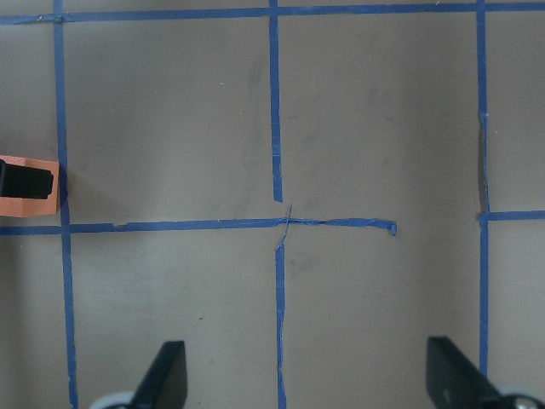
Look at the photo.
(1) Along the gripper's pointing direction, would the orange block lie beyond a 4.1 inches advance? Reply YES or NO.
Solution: YES
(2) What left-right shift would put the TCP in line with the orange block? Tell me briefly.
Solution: 10.5 inches to the left, roughly.
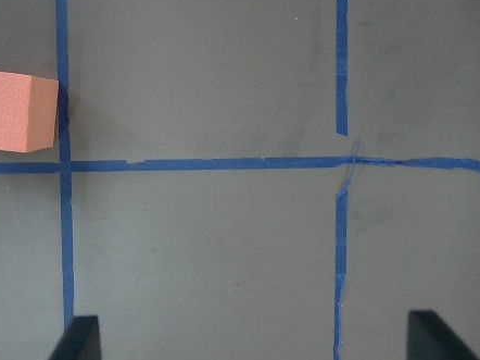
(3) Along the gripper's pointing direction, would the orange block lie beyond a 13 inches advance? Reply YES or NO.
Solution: NO
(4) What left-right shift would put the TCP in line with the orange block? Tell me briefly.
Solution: 6.6 inches to the left, roughly.
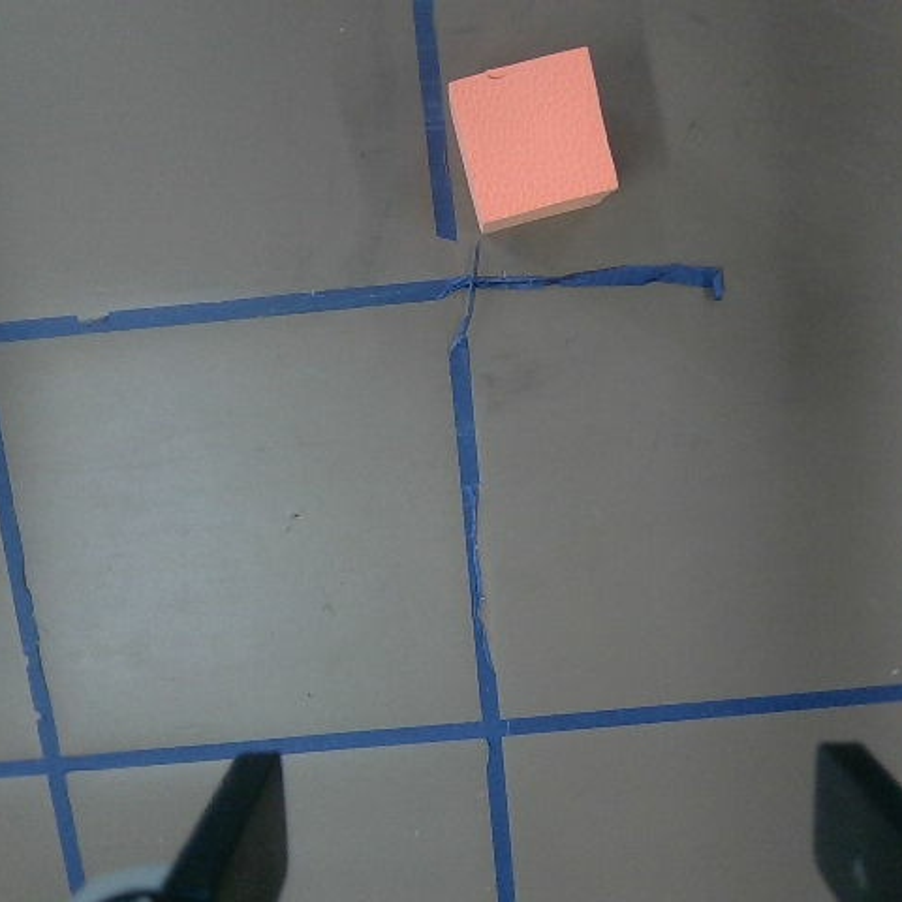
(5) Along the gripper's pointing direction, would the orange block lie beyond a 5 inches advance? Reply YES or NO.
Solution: YES
